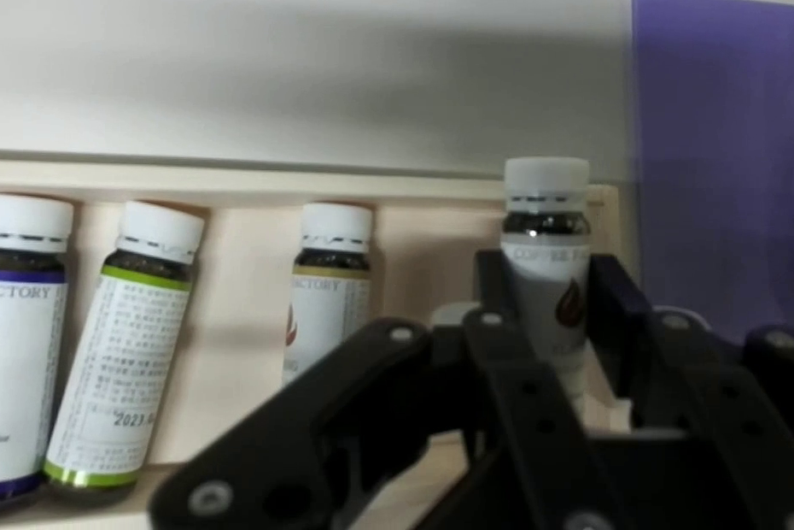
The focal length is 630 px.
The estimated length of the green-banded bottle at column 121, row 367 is 3.0 inches.
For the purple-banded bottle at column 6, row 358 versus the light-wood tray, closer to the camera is the purple-banded bottle.
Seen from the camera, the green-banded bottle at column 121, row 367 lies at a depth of 6.6 inches.
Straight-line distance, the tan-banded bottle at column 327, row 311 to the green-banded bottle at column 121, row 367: 2.2 inches.
